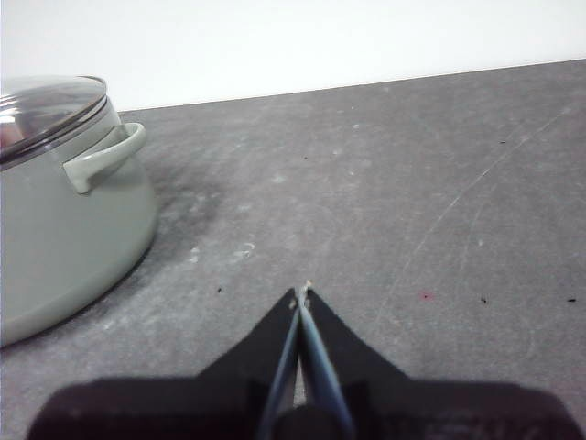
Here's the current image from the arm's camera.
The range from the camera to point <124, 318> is 32 centimetres.
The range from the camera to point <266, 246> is 37 centimetres.
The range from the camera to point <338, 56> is 72 centimetres.
